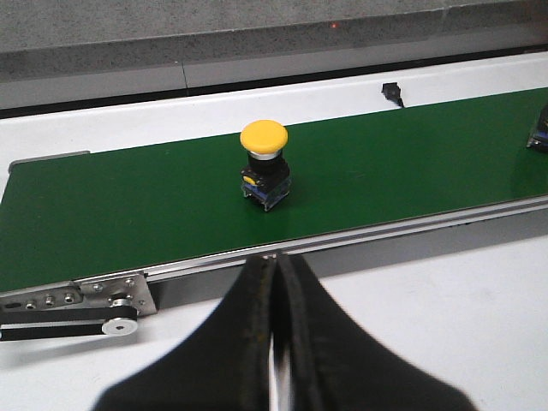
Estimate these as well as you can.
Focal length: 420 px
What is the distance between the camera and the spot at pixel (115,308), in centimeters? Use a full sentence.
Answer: Relative to the camera, the spot at pixel (115,308) sits at a depth of 34 centimetres.
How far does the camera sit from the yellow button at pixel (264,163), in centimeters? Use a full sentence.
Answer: The range from the camera to the yellow button at pixel (264,163) is 33 centimetres.
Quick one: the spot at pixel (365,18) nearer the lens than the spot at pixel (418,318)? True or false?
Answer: False
